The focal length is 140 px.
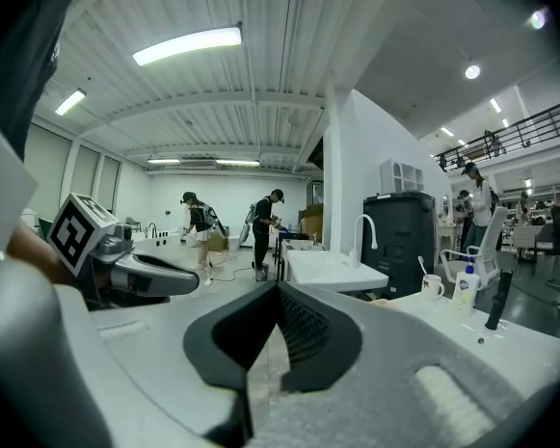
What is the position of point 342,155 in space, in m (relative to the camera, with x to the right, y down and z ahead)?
(0.600, -0.643, 1.239)

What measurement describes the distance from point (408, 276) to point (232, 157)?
14.232 feet

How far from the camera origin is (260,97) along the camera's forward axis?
5.173ft

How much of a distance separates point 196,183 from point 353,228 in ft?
15.19

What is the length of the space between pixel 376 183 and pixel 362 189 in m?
1.36

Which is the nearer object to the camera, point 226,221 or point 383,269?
point 383,269

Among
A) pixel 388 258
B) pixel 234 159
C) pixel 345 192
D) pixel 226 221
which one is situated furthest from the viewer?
pixel 226 221

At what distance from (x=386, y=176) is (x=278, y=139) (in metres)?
2.33

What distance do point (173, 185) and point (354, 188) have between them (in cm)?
518.1

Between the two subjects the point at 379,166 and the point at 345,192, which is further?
the point at 379,166

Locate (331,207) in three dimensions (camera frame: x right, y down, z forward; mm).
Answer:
(780, -244, 2151)

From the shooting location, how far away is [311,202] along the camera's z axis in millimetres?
3139

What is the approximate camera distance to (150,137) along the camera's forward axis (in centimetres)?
240.6

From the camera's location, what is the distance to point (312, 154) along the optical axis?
3230 millimetres

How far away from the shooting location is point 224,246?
431.5 cm

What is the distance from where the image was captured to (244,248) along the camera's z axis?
472.6 centimetres

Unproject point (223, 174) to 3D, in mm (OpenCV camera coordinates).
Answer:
(-1765, -1507, 4185)

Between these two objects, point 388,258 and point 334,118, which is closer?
point 388,258

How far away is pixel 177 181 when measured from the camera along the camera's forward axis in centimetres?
409.7

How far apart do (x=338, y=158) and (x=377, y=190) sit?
4.836ft

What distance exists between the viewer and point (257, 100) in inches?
62.12

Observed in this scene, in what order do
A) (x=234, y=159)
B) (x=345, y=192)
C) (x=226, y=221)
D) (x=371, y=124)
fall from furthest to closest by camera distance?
(x=226, y=221) > (x=234, y=159) > (x=371, y=124) > (x=345, y=192)

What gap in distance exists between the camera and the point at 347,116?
4.047 ft
